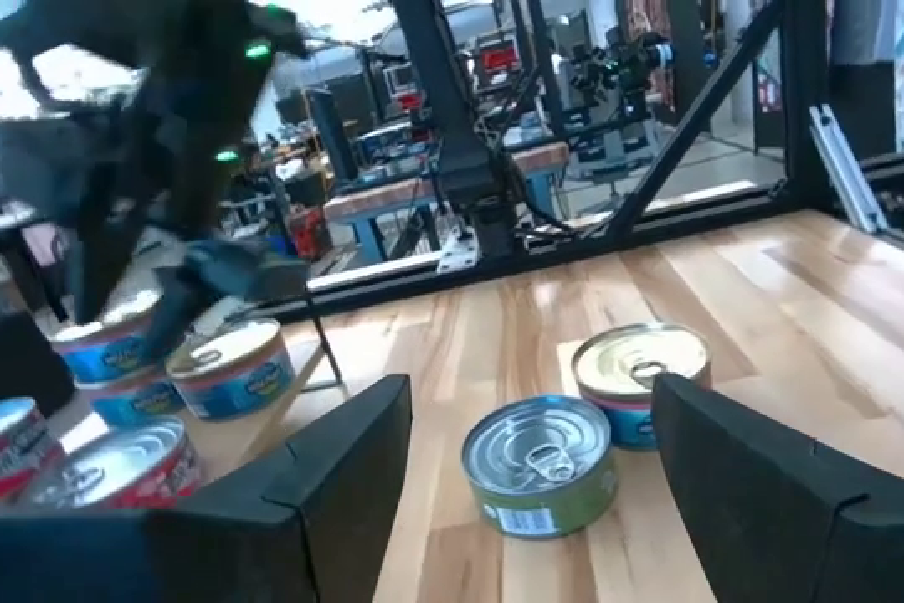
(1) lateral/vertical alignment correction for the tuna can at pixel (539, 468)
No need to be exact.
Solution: Right: 16 mm and down: 122 mm.
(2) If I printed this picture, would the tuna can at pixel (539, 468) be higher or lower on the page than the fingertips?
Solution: Lower.
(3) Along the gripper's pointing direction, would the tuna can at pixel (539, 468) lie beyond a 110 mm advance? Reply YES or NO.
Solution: YES.
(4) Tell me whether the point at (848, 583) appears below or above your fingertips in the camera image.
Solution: Below.
